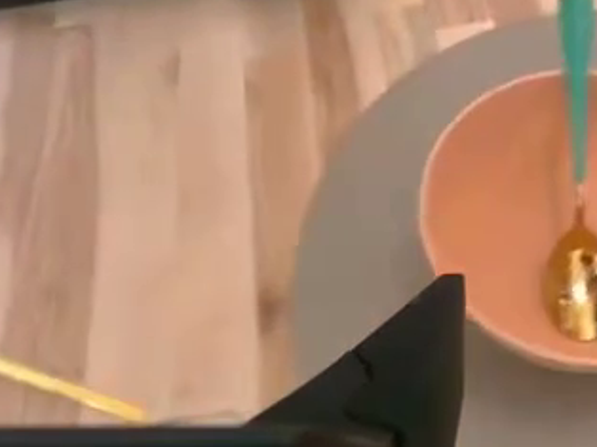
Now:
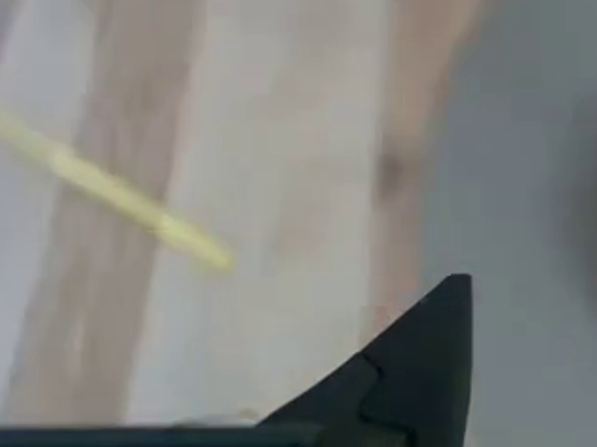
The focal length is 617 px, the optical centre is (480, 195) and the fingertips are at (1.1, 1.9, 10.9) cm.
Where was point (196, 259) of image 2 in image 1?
[115, 417]
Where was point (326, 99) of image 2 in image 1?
[209, 266]
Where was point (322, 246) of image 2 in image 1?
[219, 384]
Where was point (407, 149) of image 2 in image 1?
[280, 291]
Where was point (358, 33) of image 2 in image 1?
[230, 211]
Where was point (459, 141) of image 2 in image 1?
[321, 276]
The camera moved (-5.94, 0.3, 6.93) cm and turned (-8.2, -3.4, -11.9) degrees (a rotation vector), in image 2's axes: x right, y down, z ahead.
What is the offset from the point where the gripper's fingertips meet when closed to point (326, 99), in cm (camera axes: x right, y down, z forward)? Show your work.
Match in image 1: (209, 266)
Lens distortion: small
Without the rotation = (209, 266) rotated by (8.2, 3.4, 11.9) degrees = (252, 125)
Disparity in x = 252 - 326 = -74 px
Pixels from centre = 252 - 480 = -228 px
Depth = (focal length · move right - pixels from centre · move ahead) / disparity = (617 · (-5.94) - (-228) · 6.93) / (-74) = (-3664.98 - (-1580.04)) / (-74) = -2084.94 / (-74) = 28.2 cm
Right of the camera = (x - centre x) · depth / focal length = (326 - 480) · 28.2 / 617 = -7.0 cm
Down from the camera = (y - centre y) · depth / focal length = (99 - 195) · 28.2 / 617 = -4.4 cm
From the fingertips = (right, down, depth) - fingertips = (-7.0, -4.4, 28.2) - (1.1, 1.9, 10.9) = (-8.1, -6.3, 17.3) cm
Would the fingertips close on that exact spot? no
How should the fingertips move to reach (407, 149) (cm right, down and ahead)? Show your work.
Match in image 1: (280, 291)
Lens distortion: small
Without the rotation = (280, 291) rotated by (8.2, 3.4, 11.9) degrees = (315, 163)
Disparity in x = 315 - 407 = -92 px
Pixels from centre = 315 - 480 = -165 px
Depth = (focal length · move right - pixels from centre · move ahead) / disparity = (617 · (-5.94) - (-165) · 6.93) / (-92) = (-3664.98 - (-1143.45)) / (-92) = -2521.53 / (-92) = 27.4 cm
Right of the camera = (x - centre x) · depth / focal length = (407 - 480) · 27.4 / 617 = -3.2 cm
Down from the camera = (y - centre y) · depth / focal length = (149 - 195) · 27.4 / 617 = -2.0 cm
From the fingertips = (right, down, depth) - fingertips = (-3.2, -2.0, 27.4) - (1.1, 1.9, 10.9) = (-4.3, -3.9, 16.5) cm
Would the fingertips close on that exact spot? no
